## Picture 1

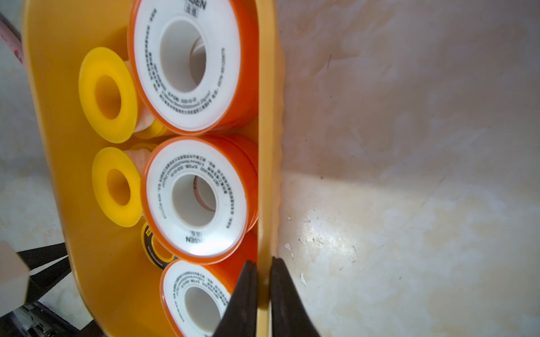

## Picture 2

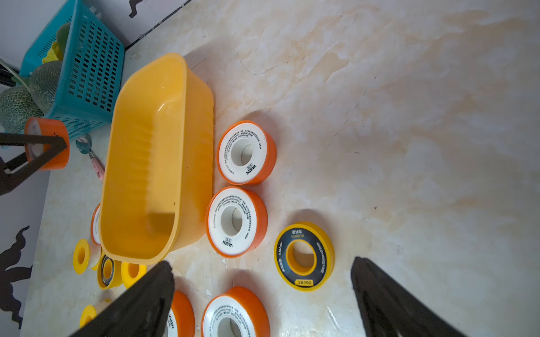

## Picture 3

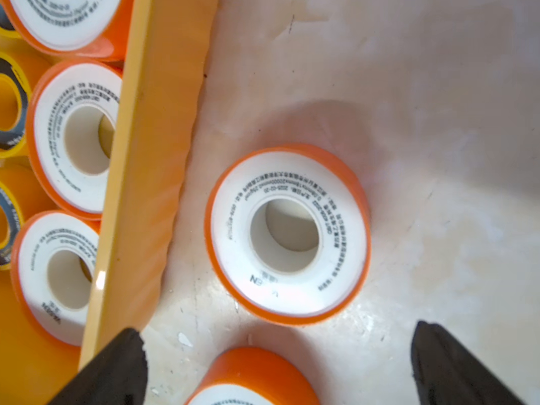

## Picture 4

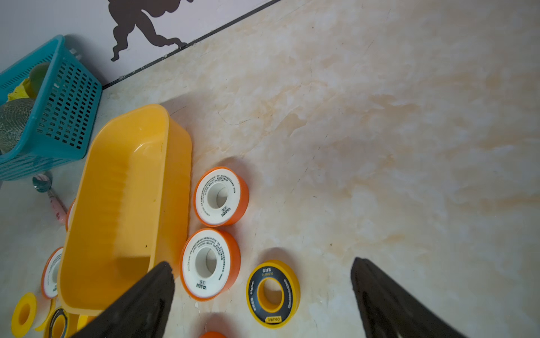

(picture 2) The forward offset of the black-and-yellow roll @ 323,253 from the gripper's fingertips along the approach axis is 6 centimetres.
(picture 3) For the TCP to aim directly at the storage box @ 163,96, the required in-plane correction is 4 centimetres to the left and 5 centimetres up.
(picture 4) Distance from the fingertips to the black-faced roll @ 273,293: 14 centimetres.
